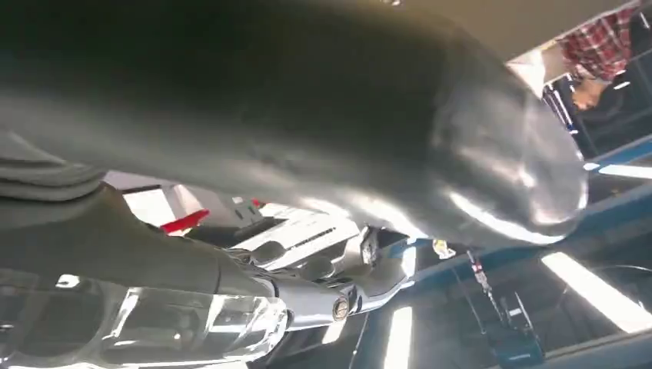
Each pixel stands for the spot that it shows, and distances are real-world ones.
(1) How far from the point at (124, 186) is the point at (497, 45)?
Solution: Somewhere around 3.48m.
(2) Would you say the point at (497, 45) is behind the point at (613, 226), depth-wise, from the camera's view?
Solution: No.
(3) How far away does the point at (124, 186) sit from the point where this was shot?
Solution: The point at (124, 186) sits about 3.11m away.
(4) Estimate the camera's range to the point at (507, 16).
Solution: 0.30m, roughly.
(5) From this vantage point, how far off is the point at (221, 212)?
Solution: Its depth is about 1.34m.
